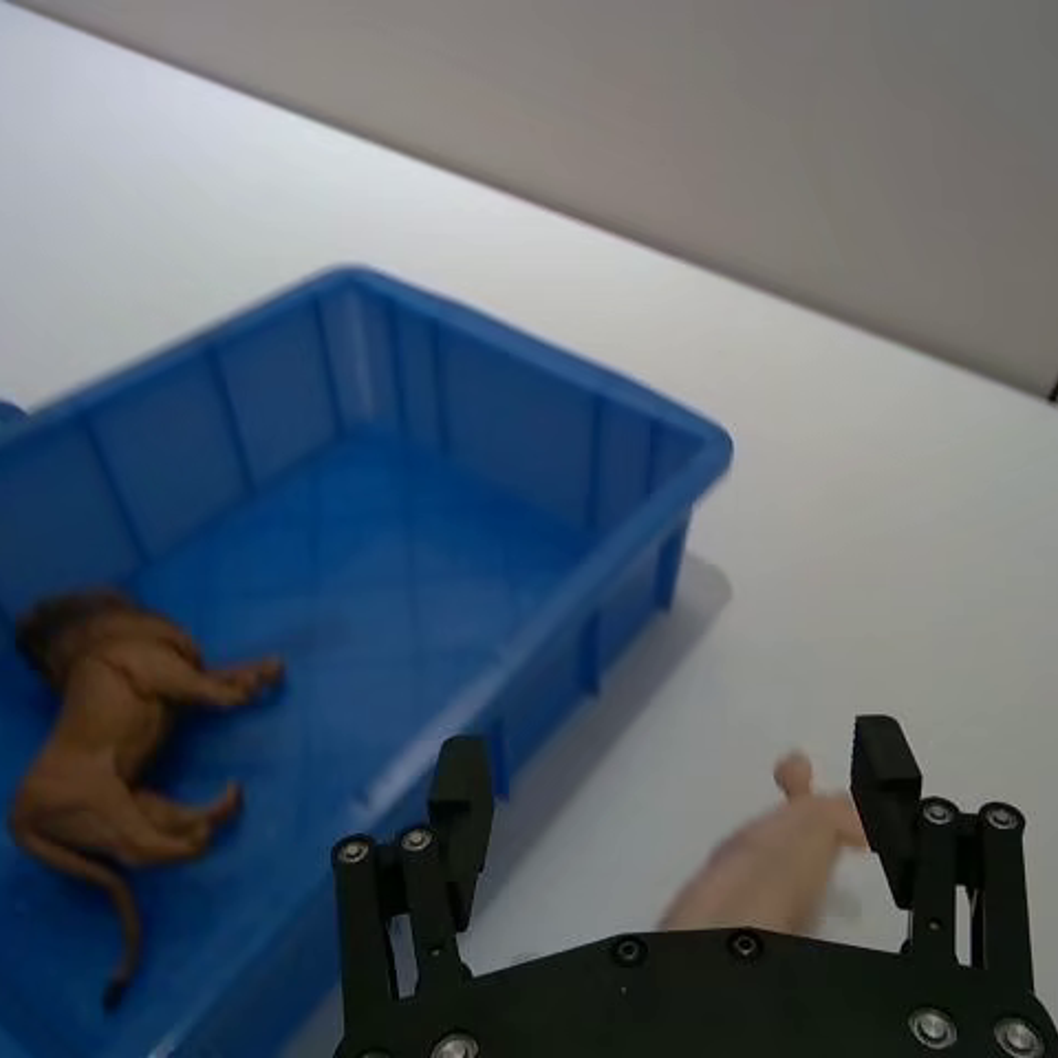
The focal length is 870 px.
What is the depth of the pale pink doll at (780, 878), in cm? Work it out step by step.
Real size ~ 2.8 cm
Edges: (727, 838), (822, 910)
Size in the image = sqrt((822 - 727)**2 + (910 - 838)**2) = 119 px
Distance = focal length * real size / size in the image = 870 * 2.8 / 119 = 20.5 cm
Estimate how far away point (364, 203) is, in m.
0.53
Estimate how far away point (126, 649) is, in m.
0.24
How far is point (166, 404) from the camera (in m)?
0.29
